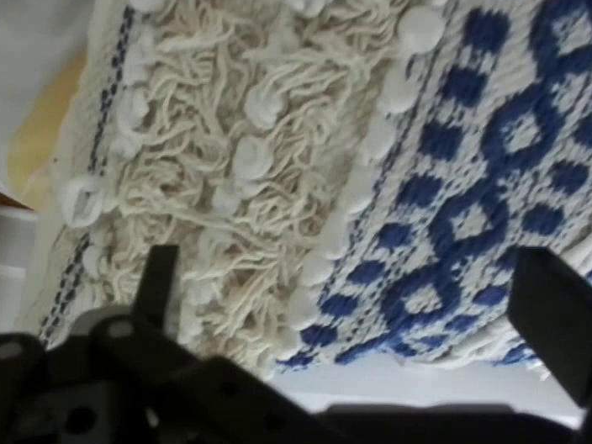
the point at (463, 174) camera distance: 10.2 in
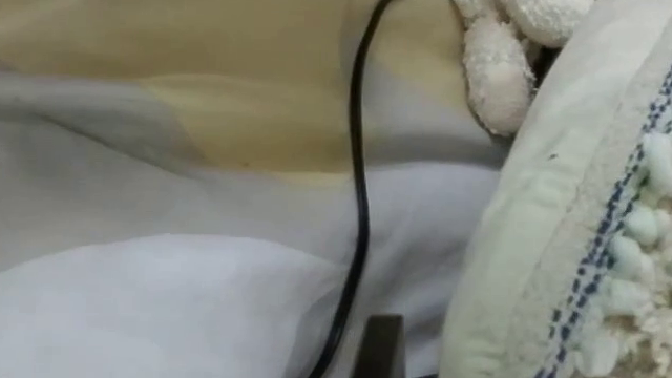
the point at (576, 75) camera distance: 10.4 in
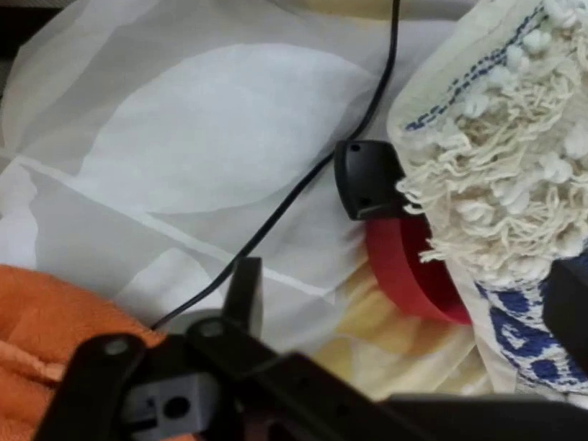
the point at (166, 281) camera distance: 11.7 in
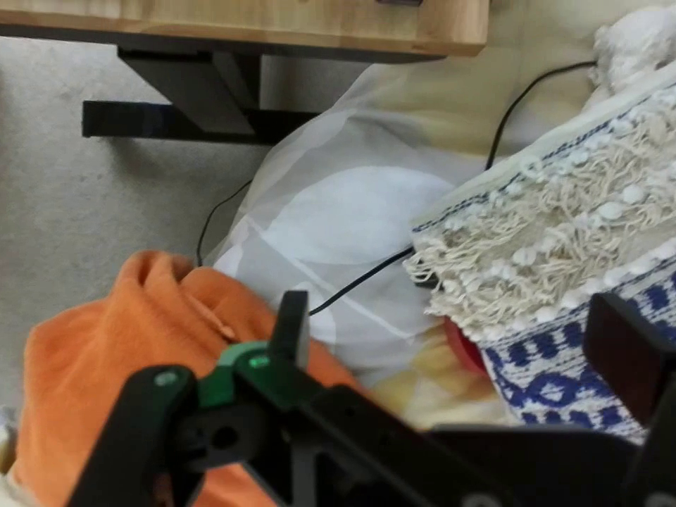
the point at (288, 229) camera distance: 19.8 in
